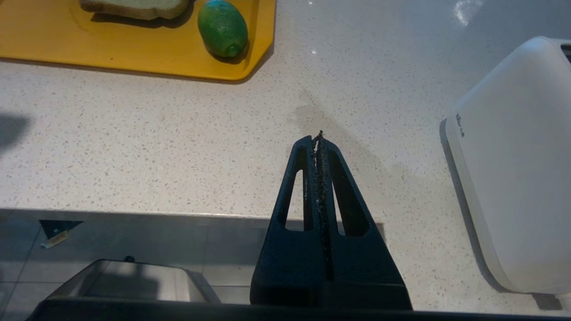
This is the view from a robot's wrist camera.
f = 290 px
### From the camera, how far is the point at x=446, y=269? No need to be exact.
28 centimeters

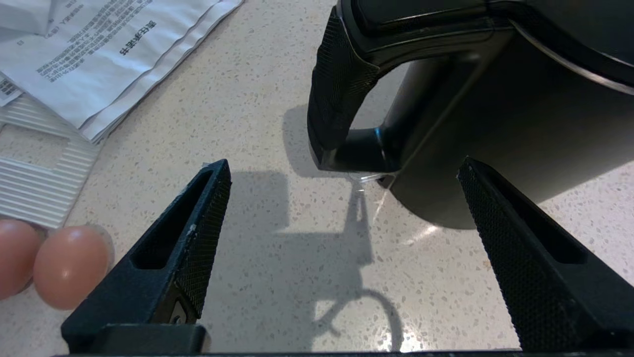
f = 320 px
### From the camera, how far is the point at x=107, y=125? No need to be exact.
28 centimeters

